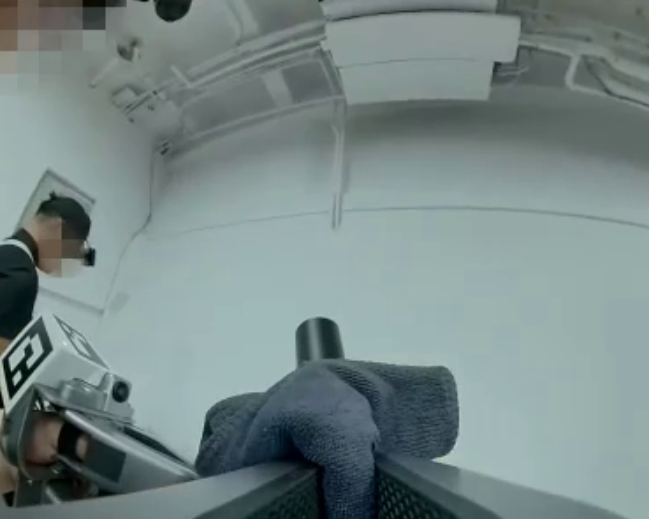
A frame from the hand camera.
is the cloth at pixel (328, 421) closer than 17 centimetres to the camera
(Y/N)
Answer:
Y
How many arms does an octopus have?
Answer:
Eight arms
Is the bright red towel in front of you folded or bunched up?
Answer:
The towel is bunched up, but it is grey, not bright red.
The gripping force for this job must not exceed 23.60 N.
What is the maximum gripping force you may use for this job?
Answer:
The maximum gripping force is 23.60 N.
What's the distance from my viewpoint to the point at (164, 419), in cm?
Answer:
125.1
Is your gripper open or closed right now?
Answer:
Closed on fabric
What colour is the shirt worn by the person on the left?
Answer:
Black
